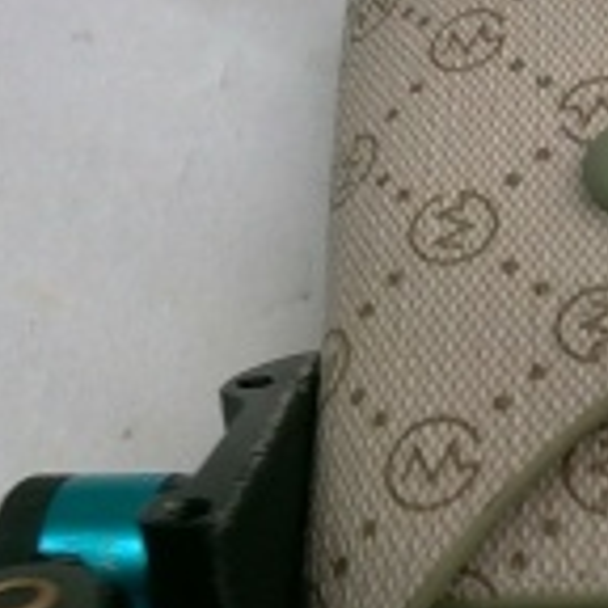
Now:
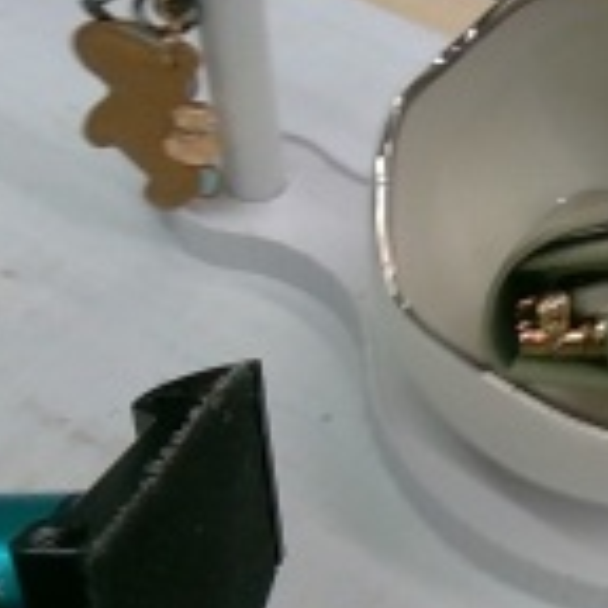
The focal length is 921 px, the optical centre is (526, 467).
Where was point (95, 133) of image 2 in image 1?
out of view
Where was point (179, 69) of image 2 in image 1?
out of view
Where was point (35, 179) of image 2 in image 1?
out of view
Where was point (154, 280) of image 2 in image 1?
out of view
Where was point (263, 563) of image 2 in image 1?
on the gripper
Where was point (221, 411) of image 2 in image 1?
on the gripper
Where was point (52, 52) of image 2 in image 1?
out of view
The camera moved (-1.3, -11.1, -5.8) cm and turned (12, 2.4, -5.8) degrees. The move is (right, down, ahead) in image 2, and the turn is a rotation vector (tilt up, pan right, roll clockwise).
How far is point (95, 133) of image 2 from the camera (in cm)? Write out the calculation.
In image 1: out of view, so can't triangulate
Estimated depth ≈ 27.2 cm
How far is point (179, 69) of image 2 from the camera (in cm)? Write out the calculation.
In image 1: out of view, so can't triangulate
Estimated depth ≈ 25.7 cm
